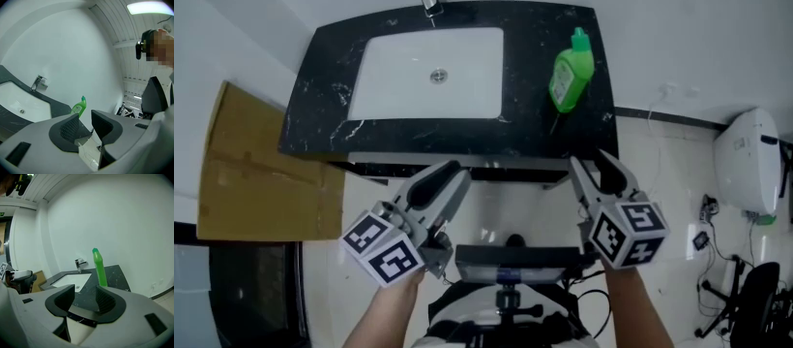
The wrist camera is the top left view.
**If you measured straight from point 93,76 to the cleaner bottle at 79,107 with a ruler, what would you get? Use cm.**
68.5 cm or so.

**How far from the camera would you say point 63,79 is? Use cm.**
Estimated at 59.0 cm.

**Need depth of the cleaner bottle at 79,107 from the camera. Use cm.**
That's 35.7 cm.

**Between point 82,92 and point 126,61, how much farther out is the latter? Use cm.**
Depth difference is 70.3 cm.

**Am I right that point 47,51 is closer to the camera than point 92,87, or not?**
yes

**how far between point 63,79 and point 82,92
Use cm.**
About 36.5 cm.

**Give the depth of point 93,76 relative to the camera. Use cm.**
It's roughly 91.6 cm from the lens.

